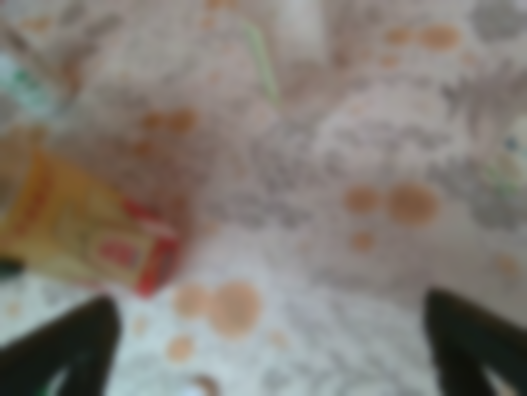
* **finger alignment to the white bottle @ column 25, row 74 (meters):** 0.286 left and 0.035 up
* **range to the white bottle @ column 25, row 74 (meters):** 0.375
